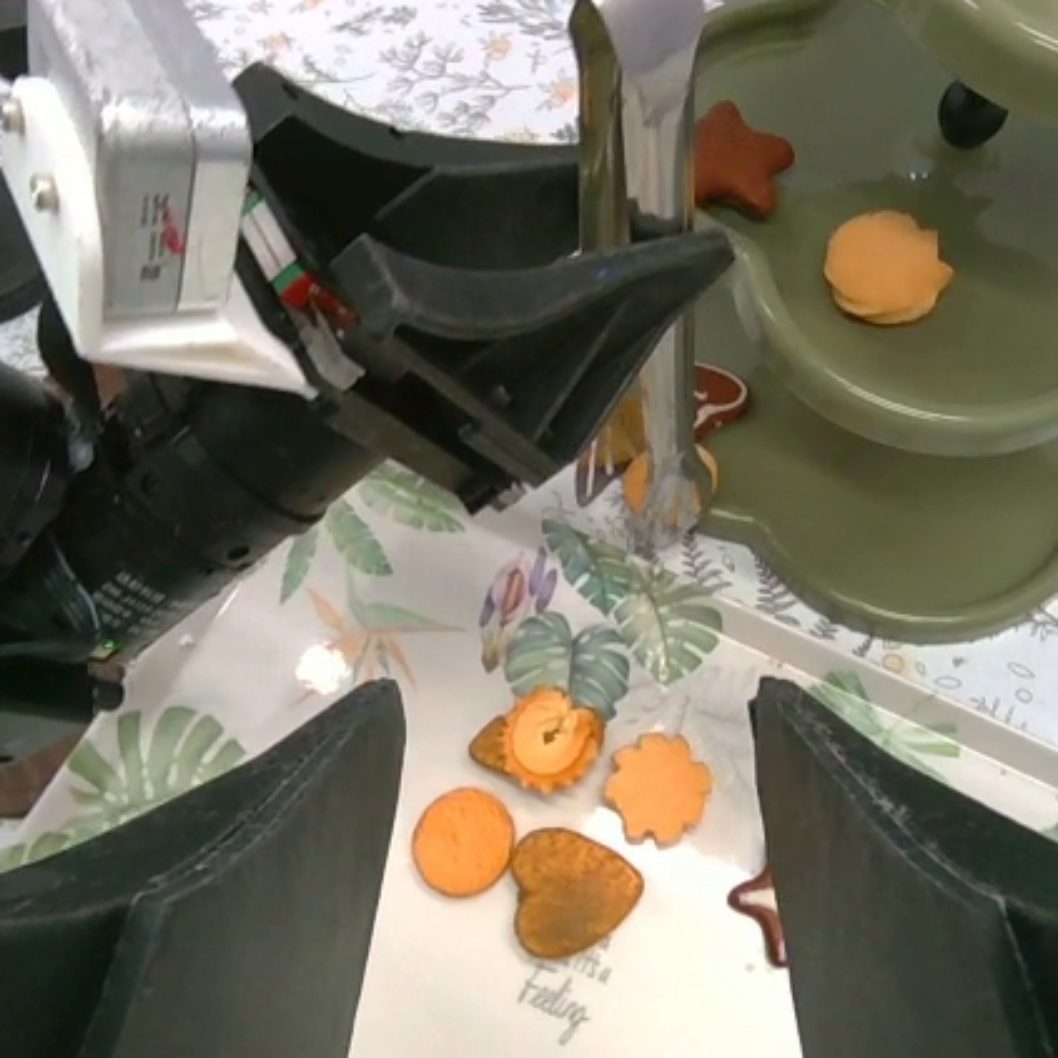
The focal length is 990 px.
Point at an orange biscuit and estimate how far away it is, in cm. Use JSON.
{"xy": [465, 833], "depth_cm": 40.4}
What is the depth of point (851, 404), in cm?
31.9
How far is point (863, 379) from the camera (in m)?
0.320
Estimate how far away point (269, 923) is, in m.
0.089
